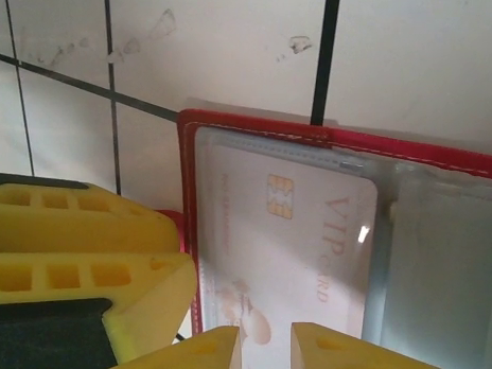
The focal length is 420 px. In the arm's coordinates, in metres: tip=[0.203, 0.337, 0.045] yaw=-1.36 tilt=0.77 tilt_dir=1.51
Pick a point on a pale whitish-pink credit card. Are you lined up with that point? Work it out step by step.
Pale whitish-pink credit card: at (285, 224)
Going straight down, the gripper lands at: (331, 299)
Offset right in the image ≈ -0.014 m
Offset up in the image ≈ 0.018 m
Image right, in the arm's axes = (cos(yaw), sin(yaw)) = (cos(-1.36), sin(-1.36)) = (0.209, -0.978)
Image up, in the arm's axes = (-sin(yaw), cos(yaw)) = (0.978, 0.209)
Move = offset right × image right + offset up × image up = -0.014 × (0.209, -0.978) + 0.018 × (0.978, 0.209) = (0.015, 0.017) m
New position = tip + move = (0.203, 0.337) + (0.015, 0.017) = (0.218, 0.354) m
Length of the move = √(0.015² + 0.017²) = 0.023 m
Lined up (within 0.02 m)? 0.023 ≥ 0.02, so no
